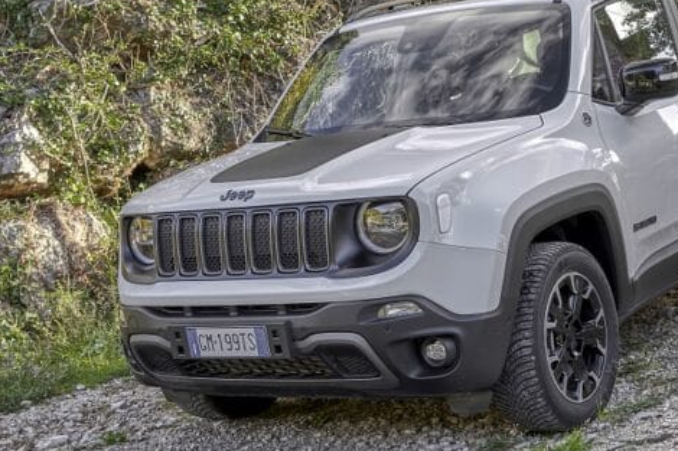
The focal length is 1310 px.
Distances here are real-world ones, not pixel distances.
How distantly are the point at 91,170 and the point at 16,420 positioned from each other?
132 inches

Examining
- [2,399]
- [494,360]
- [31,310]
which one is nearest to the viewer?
[494,360]

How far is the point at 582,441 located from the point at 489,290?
2.50ft

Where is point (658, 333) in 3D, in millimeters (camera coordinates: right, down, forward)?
(1733, 587, 7077)

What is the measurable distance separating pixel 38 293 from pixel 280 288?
4.67 meters

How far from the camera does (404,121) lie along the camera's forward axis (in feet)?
19.7

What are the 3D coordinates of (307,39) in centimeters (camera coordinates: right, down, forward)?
(-28, -170, 1191)

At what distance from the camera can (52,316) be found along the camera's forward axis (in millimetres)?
9228

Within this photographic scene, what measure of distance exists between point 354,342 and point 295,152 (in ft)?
3.95

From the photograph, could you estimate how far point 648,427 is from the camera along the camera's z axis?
534cm

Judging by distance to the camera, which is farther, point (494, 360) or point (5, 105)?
point (5, 105)

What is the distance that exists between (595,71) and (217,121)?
562 cm

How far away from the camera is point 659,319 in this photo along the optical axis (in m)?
7.36

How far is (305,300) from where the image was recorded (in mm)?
5072

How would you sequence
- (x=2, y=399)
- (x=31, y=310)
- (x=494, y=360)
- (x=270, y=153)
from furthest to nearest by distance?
(x=31, y=310), (x=2, y=399), (x=270, y=153), (x=494, y=360)

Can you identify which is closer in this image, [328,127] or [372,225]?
[372,225]

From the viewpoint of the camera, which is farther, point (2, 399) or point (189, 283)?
point (2, 399)

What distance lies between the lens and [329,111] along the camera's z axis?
252 inches

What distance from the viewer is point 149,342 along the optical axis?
557 centimetres

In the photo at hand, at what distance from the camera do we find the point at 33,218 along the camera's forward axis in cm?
975

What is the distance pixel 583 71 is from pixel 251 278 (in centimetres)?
186

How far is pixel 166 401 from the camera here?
23.4ft

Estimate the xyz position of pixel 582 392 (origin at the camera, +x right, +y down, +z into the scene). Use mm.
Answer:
(1033, 710, 5561)
